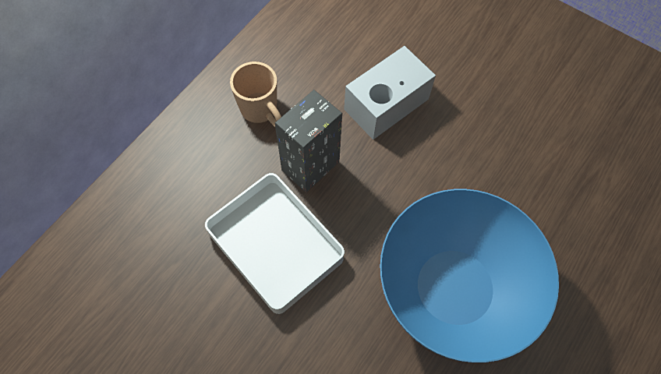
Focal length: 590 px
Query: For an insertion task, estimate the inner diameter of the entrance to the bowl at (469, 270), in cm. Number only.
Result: 24.0
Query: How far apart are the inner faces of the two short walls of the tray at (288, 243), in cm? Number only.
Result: 17.4
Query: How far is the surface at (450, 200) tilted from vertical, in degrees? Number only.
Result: 23
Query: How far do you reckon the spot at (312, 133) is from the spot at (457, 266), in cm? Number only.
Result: 30.5
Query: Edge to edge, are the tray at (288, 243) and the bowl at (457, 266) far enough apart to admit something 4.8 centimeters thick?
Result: Yes
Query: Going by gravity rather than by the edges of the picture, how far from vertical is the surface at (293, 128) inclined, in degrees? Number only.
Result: 90
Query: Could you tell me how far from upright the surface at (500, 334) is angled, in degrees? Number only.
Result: 41
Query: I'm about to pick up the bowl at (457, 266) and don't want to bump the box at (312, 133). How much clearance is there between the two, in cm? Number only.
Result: 15.0
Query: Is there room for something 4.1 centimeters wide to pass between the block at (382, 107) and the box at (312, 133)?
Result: Yes
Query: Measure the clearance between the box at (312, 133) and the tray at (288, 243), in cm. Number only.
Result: 2.1
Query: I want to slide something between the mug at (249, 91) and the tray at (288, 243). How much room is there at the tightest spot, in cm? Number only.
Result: 8.0
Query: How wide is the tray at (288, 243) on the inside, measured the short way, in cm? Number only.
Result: 13.2
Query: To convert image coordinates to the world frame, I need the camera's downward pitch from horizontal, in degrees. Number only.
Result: 66
